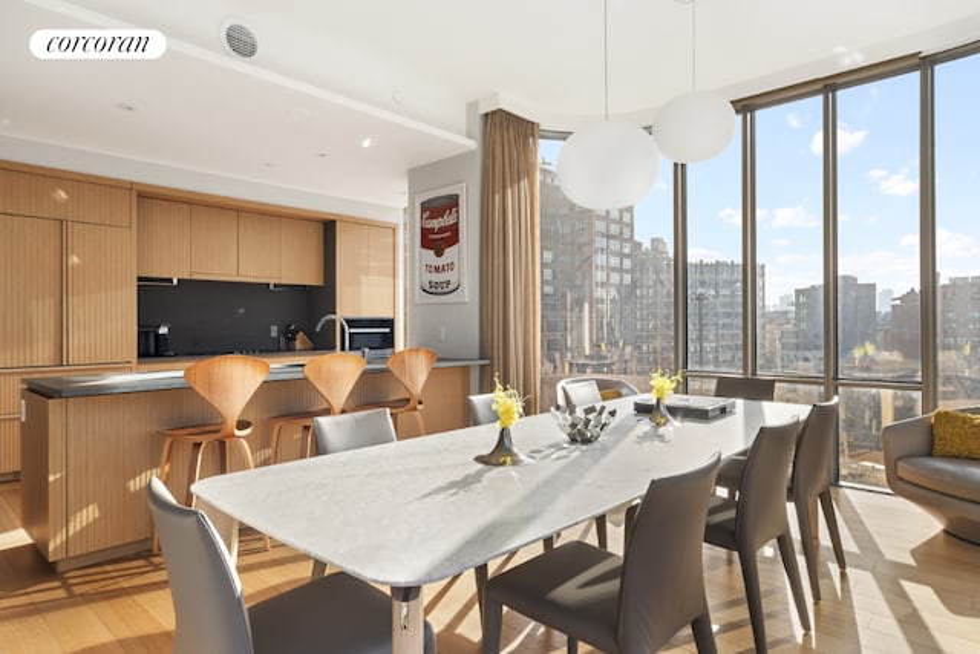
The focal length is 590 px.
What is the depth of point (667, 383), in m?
2.656
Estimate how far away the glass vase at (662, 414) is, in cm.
263.3
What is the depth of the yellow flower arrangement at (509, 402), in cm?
189.6
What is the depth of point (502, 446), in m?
1.927
